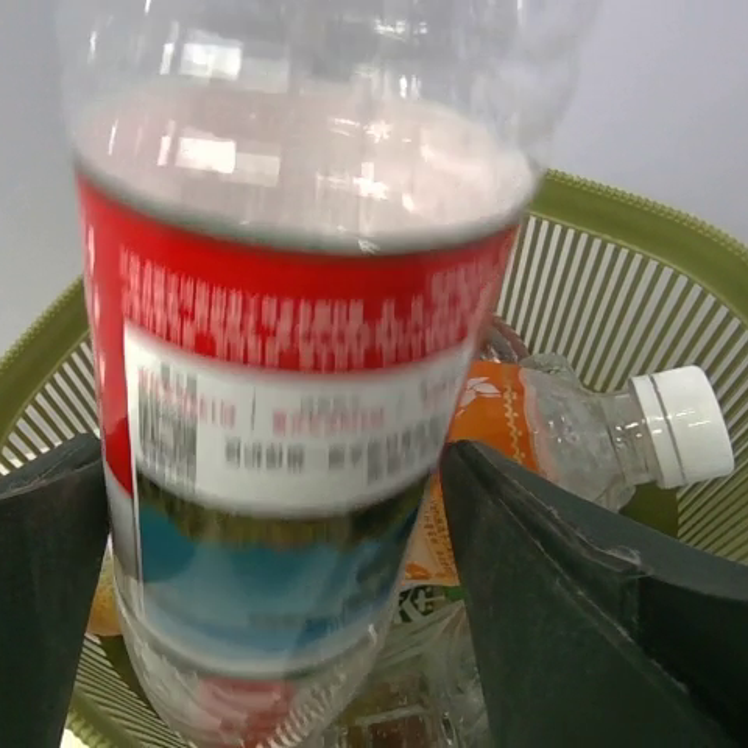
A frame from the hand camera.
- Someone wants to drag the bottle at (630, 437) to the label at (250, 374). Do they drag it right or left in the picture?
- left
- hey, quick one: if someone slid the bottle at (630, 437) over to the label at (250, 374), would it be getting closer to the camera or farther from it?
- closer
